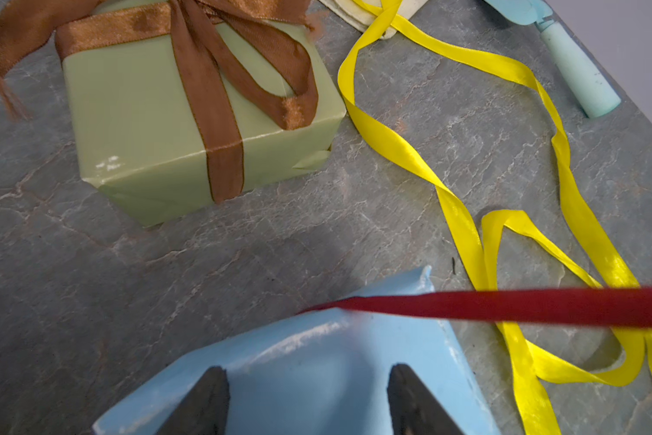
Question: If this photo were flipped left to right, which half would the part of the olive green box seen at [140, 150] appear in, right or left?
Answer: right

Question: If the robot was trying to centre the yellow ribbon seen at [536, 364], did its aim overshoot to the right?
Answer: no

